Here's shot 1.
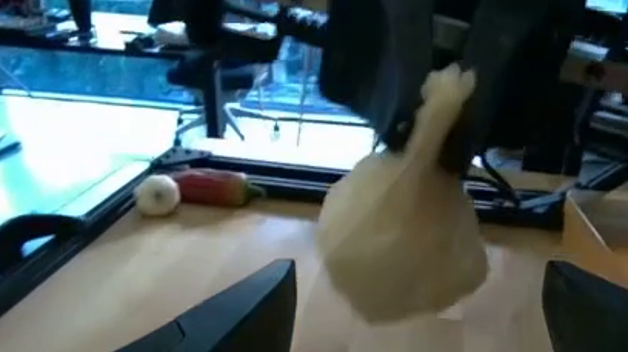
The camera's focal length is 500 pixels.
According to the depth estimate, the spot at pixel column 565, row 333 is 3.4 in from the camera.
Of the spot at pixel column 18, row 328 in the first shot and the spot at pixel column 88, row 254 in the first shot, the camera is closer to the spot at pixel column 18, row 328 in the first shot.
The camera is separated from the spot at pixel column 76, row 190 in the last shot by 101.7 in.
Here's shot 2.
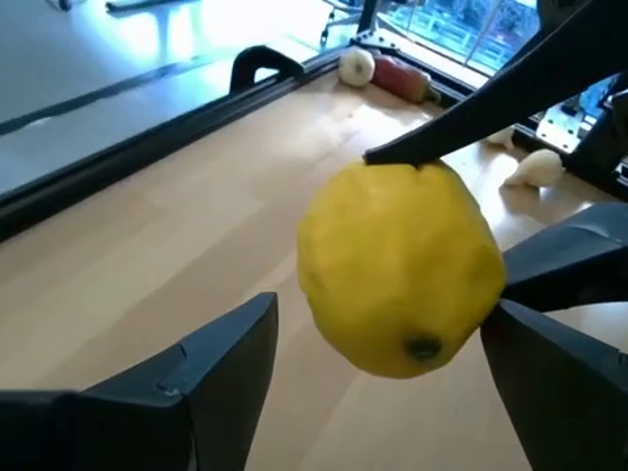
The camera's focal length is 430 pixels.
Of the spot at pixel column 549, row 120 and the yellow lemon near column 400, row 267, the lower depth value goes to the yellow lemon near column 400, row 267.
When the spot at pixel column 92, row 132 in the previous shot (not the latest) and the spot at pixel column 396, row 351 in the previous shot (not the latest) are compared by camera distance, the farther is the spot at pixel column 92, row 132 in the previous shot (not the latest).
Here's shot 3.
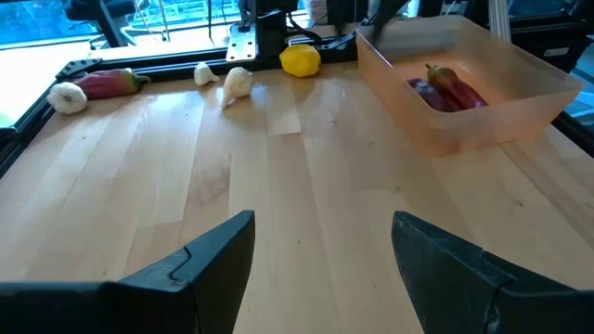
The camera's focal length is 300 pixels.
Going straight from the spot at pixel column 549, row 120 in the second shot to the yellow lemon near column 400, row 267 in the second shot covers 24.3 in.
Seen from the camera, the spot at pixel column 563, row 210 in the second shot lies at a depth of 18.8 in.
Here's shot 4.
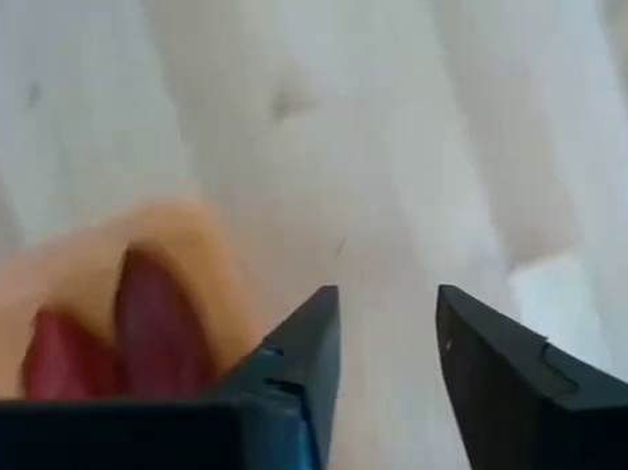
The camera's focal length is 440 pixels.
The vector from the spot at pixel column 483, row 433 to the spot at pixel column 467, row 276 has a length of 6.3 in.
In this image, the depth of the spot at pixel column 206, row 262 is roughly 9.1 in.
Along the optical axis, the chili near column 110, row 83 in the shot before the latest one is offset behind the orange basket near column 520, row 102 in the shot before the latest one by 6.2 in.
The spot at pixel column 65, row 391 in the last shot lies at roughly 7.7 in from the camera.
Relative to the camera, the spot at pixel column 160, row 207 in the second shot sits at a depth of 13.3 in.
